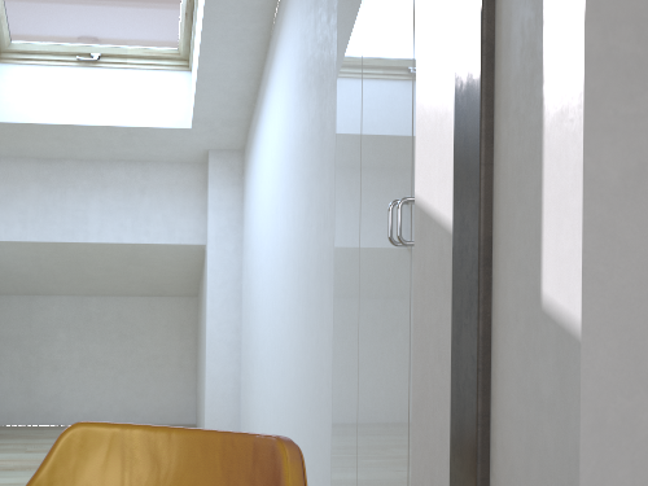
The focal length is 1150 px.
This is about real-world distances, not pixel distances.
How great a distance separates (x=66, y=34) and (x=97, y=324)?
213 cm

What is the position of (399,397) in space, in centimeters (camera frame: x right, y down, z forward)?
(19, 38, 284)

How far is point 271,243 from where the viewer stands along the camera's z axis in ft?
17.8

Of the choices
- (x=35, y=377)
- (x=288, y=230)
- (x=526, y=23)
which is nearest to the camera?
(x=526, y=23)

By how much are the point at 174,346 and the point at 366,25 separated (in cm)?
457

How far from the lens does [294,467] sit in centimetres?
210

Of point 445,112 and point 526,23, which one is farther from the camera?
point 445,112

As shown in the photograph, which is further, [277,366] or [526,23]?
[277,366]

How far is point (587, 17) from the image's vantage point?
4.28 ft

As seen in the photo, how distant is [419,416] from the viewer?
6.65 feet

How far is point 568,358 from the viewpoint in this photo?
1.33 metres

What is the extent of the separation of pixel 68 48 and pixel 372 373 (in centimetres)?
373

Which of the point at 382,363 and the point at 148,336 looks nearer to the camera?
the point at 382,363

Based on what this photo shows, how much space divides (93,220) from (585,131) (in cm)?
563

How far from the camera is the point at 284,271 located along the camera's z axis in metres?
4.98

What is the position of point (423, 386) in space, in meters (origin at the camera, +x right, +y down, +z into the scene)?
(0.17, 0.25, 2.00)

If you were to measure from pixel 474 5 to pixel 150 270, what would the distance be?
222 inches

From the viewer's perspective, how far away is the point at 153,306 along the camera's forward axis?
7570mm

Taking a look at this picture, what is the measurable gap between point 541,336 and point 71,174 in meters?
5.56

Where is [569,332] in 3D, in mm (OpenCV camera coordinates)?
(284, 104, 1330)

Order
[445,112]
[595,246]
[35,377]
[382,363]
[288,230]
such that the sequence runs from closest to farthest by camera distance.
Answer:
[595,246] → [445,112] → [382,363] → [288,230] → [35,377]

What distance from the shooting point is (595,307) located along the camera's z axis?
130 cm

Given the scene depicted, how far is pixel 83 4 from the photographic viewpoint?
5929 millimetres
